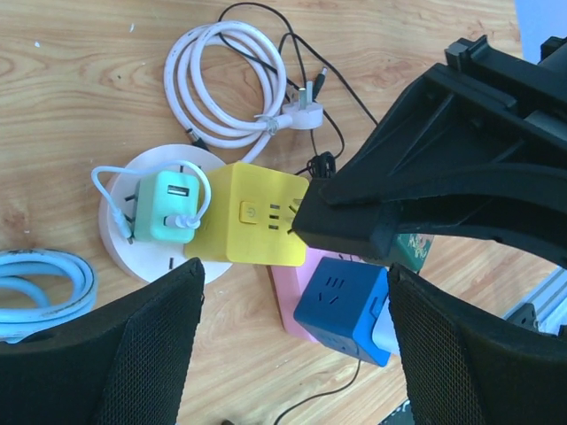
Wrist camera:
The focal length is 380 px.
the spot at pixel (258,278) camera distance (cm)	32.9
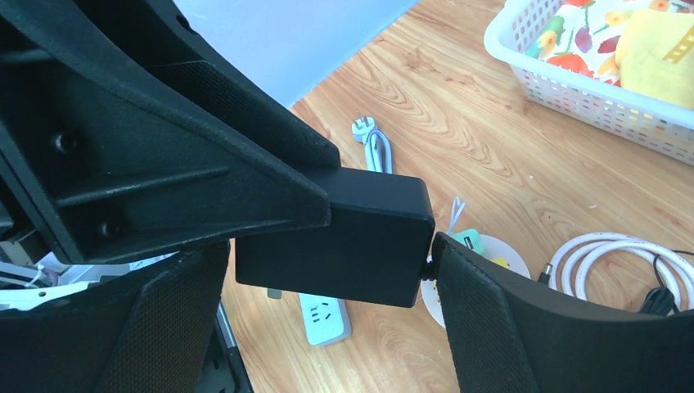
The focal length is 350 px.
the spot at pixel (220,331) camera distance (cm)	45.1
